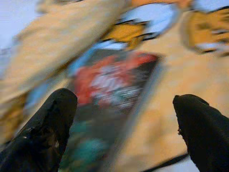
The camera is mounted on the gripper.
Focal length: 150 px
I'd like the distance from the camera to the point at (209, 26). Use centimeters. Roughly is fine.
Around 23 cm

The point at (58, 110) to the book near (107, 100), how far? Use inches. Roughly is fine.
Around 5 in

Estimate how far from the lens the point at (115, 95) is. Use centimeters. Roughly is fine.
Around 20 cm

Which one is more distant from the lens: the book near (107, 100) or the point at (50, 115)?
The book near (107, 100)

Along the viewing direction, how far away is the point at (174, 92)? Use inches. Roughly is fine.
Around 7 in

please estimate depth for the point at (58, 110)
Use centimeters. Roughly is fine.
Around 7 cm

